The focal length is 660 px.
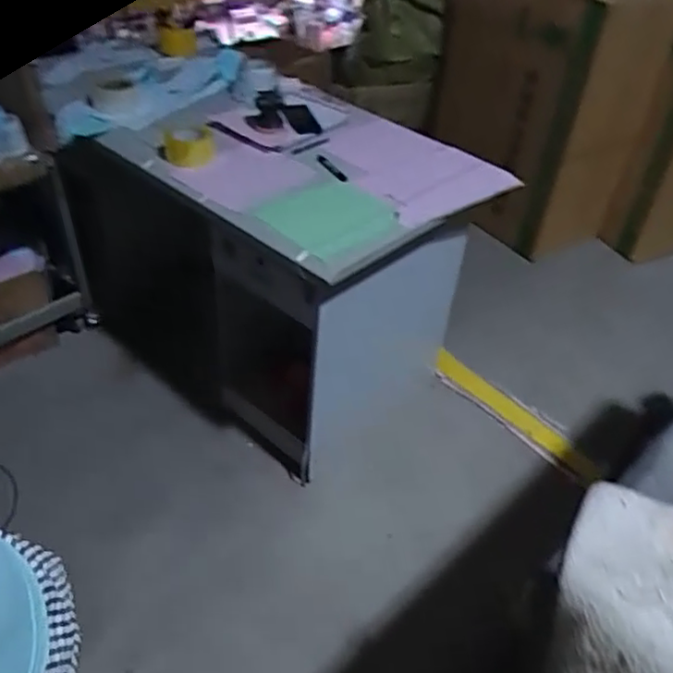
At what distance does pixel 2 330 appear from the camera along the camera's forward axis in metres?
1.845

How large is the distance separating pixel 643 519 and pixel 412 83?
2.208 metres

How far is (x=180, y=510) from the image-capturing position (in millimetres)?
1783

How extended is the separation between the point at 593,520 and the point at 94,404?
164.8 cm

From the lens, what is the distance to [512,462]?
6.147 ft

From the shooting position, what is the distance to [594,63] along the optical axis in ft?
7.416

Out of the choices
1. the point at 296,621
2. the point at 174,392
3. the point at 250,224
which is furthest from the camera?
the point at 174,392

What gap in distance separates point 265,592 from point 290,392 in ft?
1.604

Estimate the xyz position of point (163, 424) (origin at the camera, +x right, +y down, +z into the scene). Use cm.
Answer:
(-50.6, 25.8, 192.6)

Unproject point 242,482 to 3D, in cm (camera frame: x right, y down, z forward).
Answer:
(-25.5, 39.6, 179.3)

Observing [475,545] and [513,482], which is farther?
[513,482]

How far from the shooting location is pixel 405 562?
1.668 meters

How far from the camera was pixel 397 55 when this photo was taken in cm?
251.5

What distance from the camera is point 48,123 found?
5.628 feet

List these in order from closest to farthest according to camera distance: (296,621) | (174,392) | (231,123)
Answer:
1. (296,621)
2. (231,123)
3. (174,392)

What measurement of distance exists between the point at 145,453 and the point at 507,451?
1041mm

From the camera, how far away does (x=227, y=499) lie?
177.0cm

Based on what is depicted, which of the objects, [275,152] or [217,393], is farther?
[217,393]

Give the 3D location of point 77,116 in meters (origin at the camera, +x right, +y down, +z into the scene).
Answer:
(-0.700, -0.593, 1.780)

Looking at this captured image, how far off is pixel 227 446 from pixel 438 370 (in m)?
0.669

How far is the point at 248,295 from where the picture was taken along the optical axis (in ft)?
4.986

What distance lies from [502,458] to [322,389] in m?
0.567
